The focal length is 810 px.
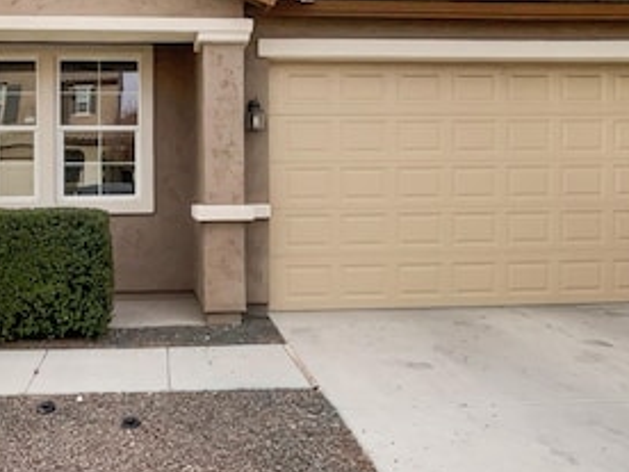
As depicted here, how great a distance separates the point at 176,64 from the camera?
10.4 meters

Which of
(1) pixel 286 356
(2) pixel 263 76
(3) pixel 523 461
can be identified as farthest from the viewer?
(2) pixel 263 76

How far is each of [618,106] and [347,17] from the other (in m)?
3.40

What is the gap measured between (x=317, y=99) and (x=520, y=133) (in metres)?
2.41

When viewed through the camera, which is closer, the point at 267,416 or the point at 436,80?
the point at 267,416

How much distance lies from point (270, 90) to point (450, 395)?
175 inches

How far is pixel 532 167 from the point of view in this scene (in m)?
10.1

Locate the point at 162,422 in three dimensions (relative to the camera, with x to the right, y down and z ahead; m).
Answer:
(-1.02, 1.27, 5.37)

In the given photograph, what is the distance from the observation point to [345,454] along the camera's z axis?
196 inches

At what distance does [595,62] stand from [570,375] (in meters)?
4.56

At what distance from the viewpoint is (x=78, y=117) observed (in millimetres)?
10074

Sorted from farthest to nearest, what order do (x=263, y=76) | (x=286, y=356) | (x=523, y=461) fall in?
(x=263, y=76) > (x=286, y=356) > (x=523, y=461)

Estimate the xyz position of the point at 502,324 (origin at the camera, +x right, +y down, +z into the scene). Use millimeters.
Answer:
(1928, 956, 8956)

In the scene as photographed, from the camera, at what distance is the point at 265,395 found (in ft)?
20.0

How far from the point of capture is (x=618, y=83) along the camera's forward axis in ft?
34.1

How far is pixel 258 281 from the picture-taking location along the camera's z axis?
30.2 ft

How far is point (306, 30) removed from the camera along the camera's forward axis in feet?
30.8

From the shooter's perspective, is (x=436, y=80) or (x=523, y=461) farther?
(x=436, y=80)

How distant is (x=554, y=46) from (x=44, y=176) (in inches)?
241

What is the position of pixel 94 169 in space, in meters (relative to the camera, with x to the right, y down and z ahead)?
(-2.77, -0.84, 10.10)

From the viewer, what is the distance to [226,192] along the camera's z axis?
849 cm

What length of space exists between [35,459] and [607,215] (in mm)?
7729

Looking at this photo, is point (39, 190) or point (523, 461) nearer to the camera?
point (523, 461)
